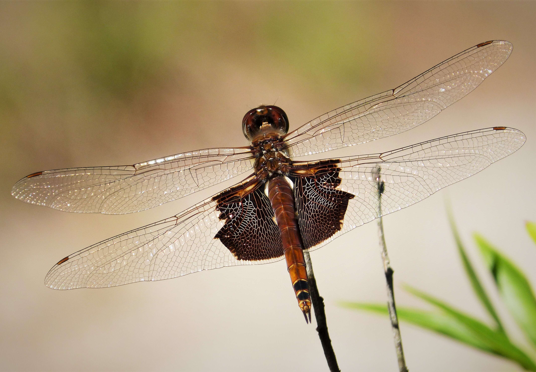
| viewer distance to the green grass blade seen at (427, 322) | 7 cm |
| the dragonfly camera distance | 6 cm |
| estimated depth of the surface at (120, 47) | 10 cm |
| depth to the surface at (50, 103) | 9 cm |
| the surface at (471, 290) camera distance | 7 cm |
